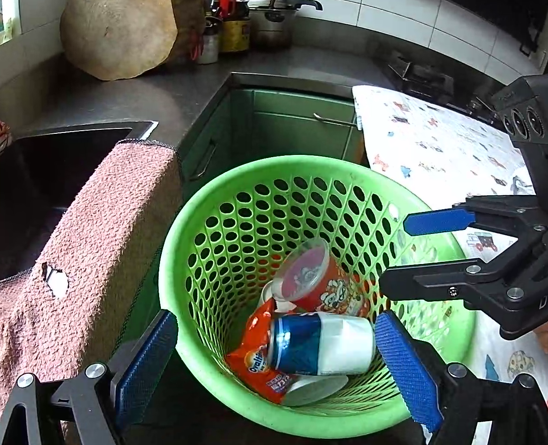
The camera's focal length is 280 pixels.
Given the pink towel near (94,262) and the orange snack wrapper near (252,357), the farther one from the lens is the orange snack wrapper.
The camera depth at the red printed cup near (319,280) is 297 millimetres.
The range from the camera to the printed cloth near (431,145) is 402 millimetres.
The camera's distance to the green perforated basket near (297,163) comes out to 299 millimetres.
The camera's distance to pixel (185,243) comes out to 217 millimetres.
